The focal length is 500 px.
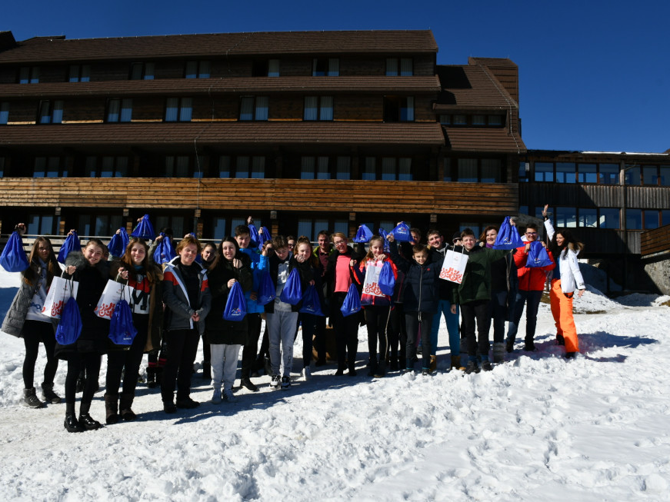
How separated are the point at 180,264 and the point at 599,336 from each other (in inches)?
289

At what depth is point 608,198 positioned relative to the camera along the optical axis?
25406mm

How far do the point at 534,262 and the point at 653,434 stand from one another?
3.62 metres

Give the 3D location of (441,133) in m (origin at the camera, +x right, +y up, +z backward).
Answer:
(4.39, 4.88, -20.84)

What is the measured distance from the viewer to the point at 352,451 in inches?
151

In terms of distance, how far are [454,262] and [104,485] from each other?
15.6ft

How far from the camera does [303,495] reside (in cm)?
318

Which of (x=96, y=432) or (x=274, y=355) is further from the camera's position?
(x=274, y=355)

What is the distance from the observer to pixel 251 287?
5.85 meters

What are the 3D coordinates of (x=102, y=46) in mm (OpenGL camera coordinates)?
(-12263, 10797, -26016)

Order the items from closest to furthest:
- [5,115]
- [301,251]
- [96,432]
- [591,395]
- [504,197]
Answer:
[96,432]
[591,395]
[301,251]
[504,197]
[5,115]

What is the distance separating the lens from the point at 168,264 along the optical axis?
5179mm

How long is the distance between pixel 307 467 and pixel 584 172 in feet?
85.8

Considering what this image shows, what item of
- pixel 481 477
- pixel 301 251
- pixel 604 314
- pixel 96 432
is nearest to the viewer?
pixel 481 477

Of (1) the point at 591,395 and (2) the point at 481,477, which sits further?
(1) the point at 591,395

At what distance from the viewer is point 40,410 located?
5.25 m

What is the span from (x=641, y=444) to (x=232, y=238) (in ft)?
14.3

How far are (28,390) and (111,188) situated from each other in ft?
59.5

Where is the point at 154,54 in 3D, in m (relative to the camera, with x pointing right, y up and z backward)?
(-8.92, 9.71, -24.39)

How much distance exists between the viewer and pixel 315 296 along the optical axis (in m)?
6.48

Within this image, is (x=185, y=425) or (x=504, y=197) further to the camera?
(x=504, y=197)

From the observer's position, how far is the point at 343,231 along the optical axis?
21582 millimetres

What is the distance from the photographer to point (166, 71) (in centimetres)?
2455
